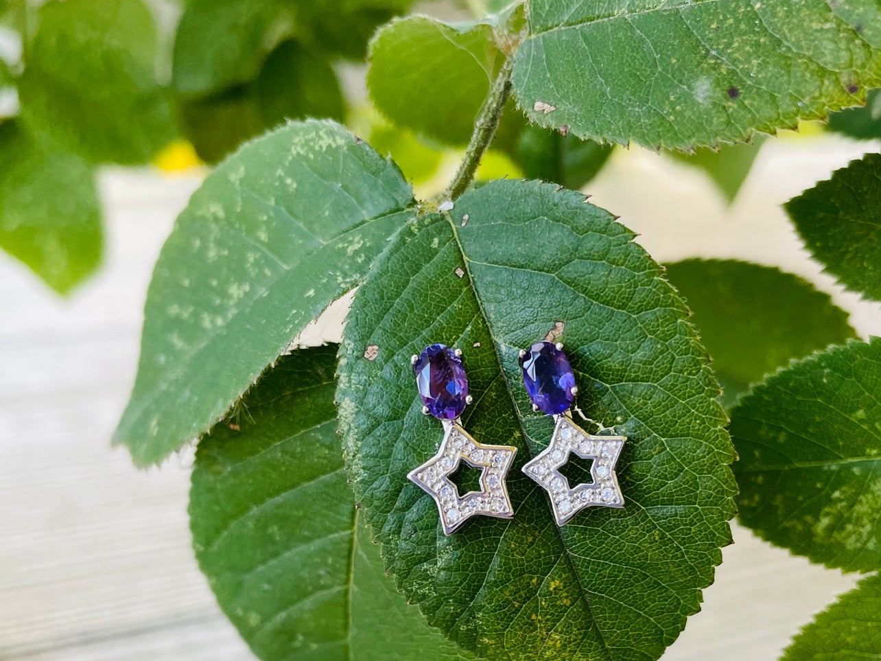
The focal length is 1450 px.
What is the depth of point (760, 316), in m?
0.196
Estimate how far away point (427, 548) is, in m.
0.139
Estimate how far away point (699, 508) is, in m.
0.137
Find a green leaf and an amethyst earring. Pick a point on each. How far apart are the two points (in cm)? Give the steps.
Green leaf: at (624, 388), depth ≈ 13.7 cm
Amethyst earring: at (457, 444), depth ≈ 13.7 cm
Gap in the image plane ≈ 1.7 cm
Depth gap = 13.7 − 13.7 = 0.0 cm
Distance = √(gap in the image plane² + depth gap²) = √(1.7² + 0.0²) = 1.7 cm
